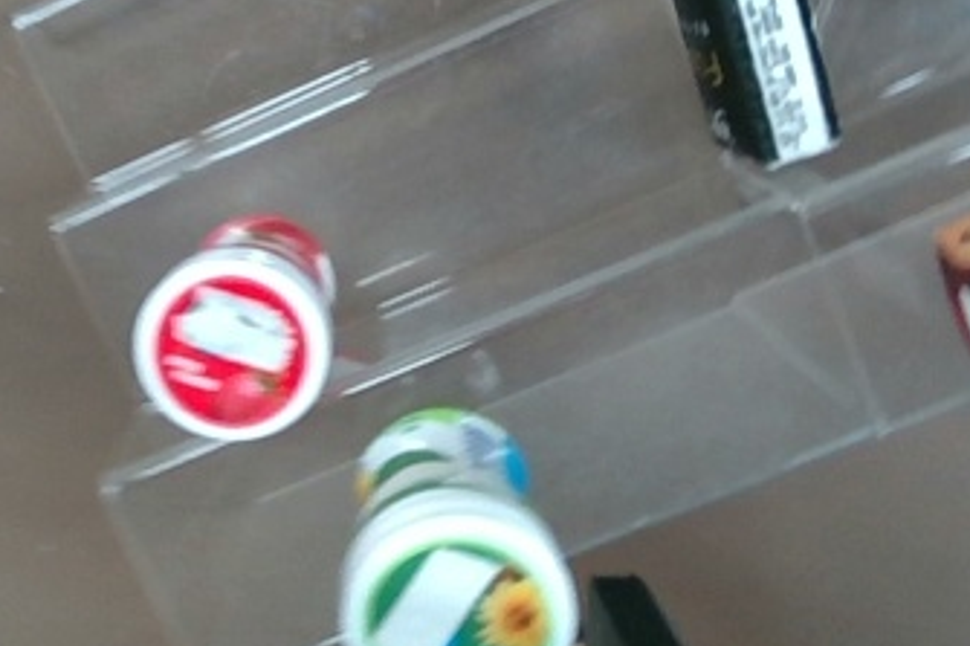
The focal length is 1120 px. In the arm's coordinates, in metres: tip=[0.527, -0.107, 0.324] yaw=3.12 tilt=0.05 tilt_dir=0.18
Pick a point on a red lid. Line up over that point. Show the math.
Red lid: at (233, 331)
Where the gripper would land: (332, 307)
Error right in the picture: about -0.028 m
Error up in the picture: about -0.006 m
Picture right, in the arm's axes = (cos(yaw), sin(yaw)) = (cos(3.12), sin(3.12)) = (-1.000, 0.022)
Picture up, in the arm's axes = (-sin(yaw), cos(yaw)) = (-0.022, -1.000)
Move = error right * picture right + error up * picture up = -0.028 * (-1.000, 0.022) + (-0.006) * (-0.022, -1.000) = (0.028, 0.005) m
Goal = tip + move = (0.527, -0.107) + (0.028, 0.005) = (0.555, -0.102) m
Length of the move = sqrt(0.028^2 + 0.005^2) = 0.028 m
Lined up already (within 0.02 m)? 0.028 >= 0.02, so no
